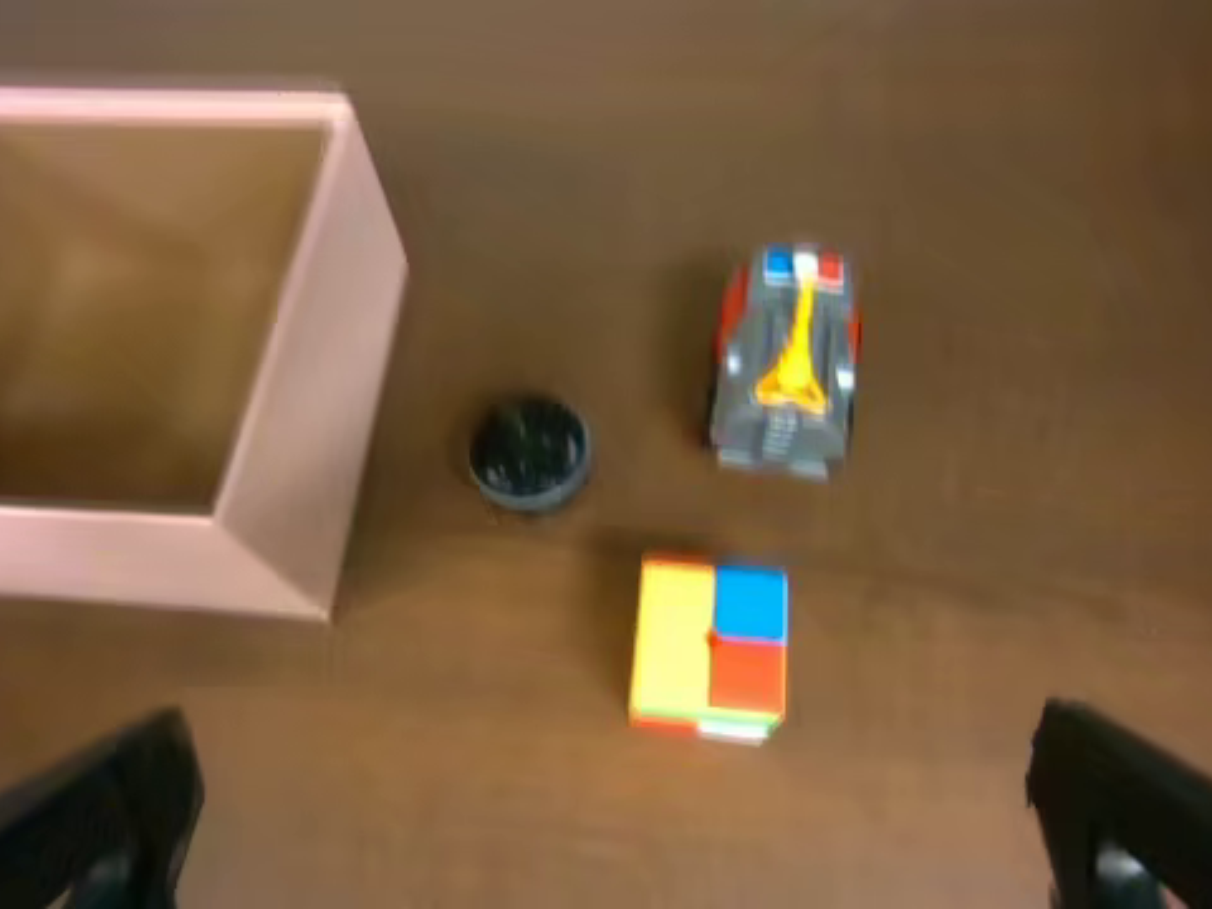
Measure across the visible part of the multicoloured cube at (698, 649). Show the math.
Actual span: about 4.8 cm
Endpoints: (638, 644), (784, 657)
Span in pixels = sqrt((784 - 638)^2 + (657 - 644)^2) = 147 px
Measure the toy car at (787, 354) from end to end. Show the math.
Actual span: about 8.6 cm
Endpoints: (775, 469), (799, 245)
Span in pixels = sqrt((799 - 775)^2 + (469 - 245)^2) = 225 px
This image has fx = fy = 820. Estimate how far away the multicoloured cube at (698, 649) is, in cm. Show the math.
Distance from the camera = focal length * actual span / span in pixels = 820 * 4.8 / 147 = 26.8 cm
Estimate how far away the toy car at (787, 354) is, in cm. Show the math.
Distance from the camera = focal length * actual span / span in pixels = 820 * 8.6 / 225 = 31.3 cm
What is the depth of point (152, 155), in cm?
36.1
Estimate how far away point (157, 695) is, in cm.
32.4
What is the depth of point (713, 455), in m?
0.359
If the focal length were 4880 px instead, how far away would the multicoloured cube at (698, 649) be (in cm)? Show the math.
Distance from the camera = focal length * actual span / span in pixels = 4880 * 4.8 / 147 = 159.3 cm
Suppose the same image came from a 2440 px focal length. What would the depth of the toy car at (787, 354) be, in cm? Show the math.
Distance from the camera = focal length * actual span / span in pixels = 2440 * 8.6 / 225 = 93.3 cm
